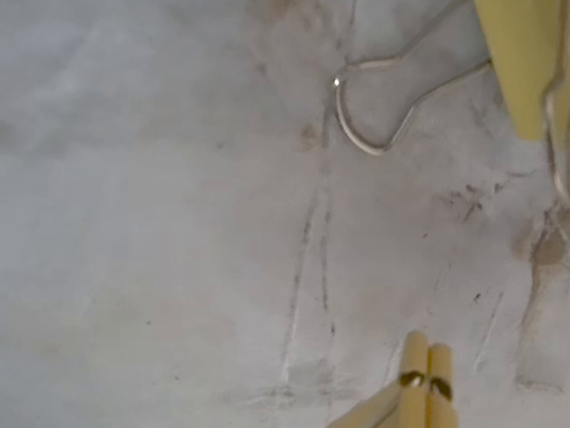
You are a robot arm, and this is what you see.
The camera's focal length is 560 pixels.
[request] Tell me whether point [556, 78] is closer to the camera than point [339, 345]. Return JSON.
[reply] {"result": true}
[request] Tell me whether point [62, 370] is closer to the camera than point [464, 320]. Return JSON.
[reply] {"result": true}
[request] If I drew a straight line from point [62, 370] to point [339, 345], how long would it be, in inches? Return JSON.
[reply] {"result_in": 2.4}
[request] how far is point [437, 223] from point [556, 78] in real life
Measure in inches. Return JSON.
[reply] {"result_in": 1.8}
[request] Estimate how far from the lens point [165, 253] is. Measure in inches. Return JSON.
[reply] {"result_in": 4.7}
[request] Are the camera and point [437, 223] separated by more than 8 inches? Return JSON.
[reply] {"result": false}
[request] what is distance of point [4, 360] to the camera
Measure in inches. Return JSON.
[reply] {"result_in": 4.8}
